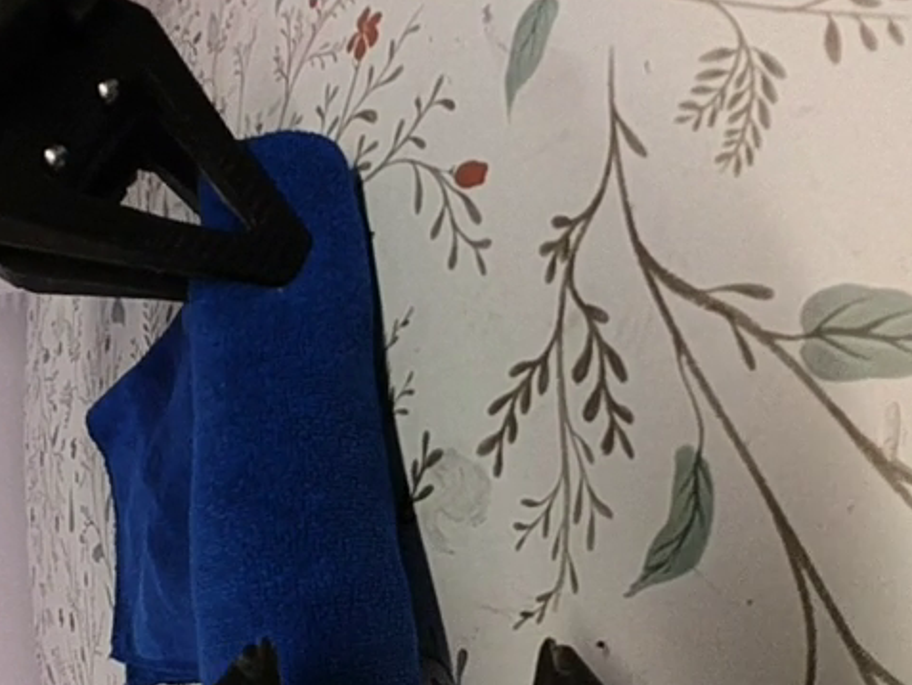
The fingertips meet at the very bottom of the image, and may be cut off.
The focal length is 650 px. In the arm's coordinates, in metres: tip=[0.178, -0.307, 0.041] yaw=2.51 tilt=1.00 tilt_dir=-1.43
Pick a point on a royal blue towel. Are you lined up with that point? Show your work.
Royal blue towel: pixel (243, 444)
Spot straight below the gripper: (545, 633)
Offset right in the picture ≈ -0.049 m
Offset up in the picture ≈ 0.038 m
Picture right, in the arm's axes = (cos(yaw), sin(yaw)) = (cos(2.51), sin(2.51)) = (-0.807, 0.590)
Picture up, in the arm's axes = (-sin(yaw), cos(yaw)) = (-0.590, -0.807)
Move = offset right * picture right + offset up * picture up = -0.049 * (-0.807, 0.590) + 0.038 * (-0.590, -0.807) = (0.017, -0.060) m
Target = tip + move = (0.178, -0.307) + (0.017, -0.060) = (0.195, -0.367) m
Distance to move = sqrt(0.017^2 + (-0.060)^2) = 0.062 m
Lined up (within 0.02 m)? 0.062 >= 0.02, so no
